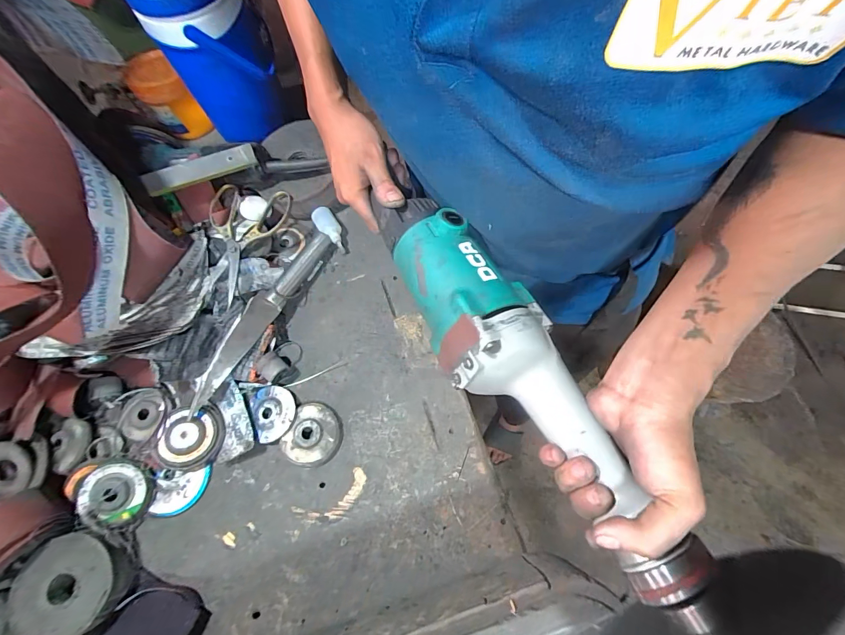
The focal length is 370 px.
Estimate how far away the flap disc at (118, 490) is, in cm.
46.4
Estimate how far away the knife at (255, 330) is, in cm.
56.0
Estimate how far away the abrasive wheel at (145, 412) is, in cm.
50.7
